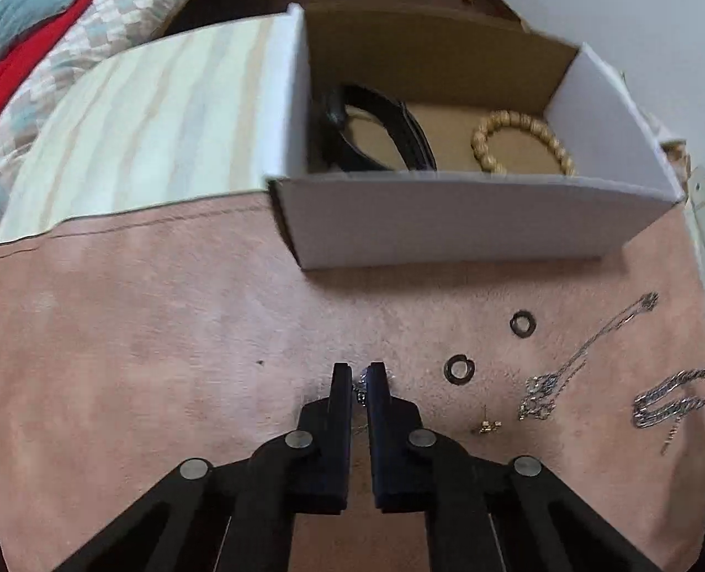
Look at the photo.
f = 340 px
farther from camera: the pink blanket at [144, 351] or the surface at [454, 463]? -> the pink blanket at [144, 351]
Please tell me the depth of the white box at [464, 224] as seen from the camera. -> about 12.1 cm
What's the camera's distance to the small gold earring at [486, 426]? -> about 13.5 cm
